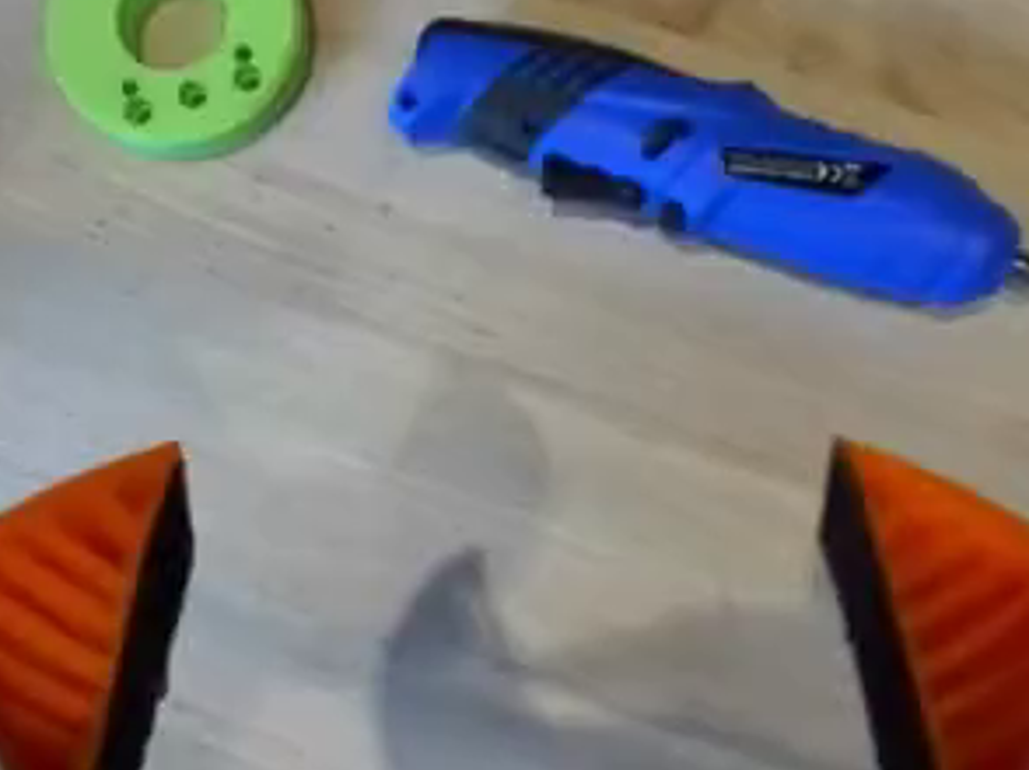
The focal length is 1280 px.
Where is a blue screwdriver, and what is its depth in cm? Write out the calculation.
Position in the image: (649, 145)
Edges: (719, 246), (763, 94)
Apparent span = √((763 − 719)² + (246 − 94)²) = 158 px
Actual span ≈ 5.0 cm
Distance = focal length × actual span / apparent span = 1280 × 5.0 / 158 = 40.5 cm
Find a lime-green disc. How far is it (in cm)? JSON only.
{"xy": [180, 113], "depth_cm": 43.3}
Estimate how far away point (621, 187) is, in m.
0.413
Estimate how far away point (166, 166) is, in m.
0.451
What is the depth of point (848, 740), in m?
0.411
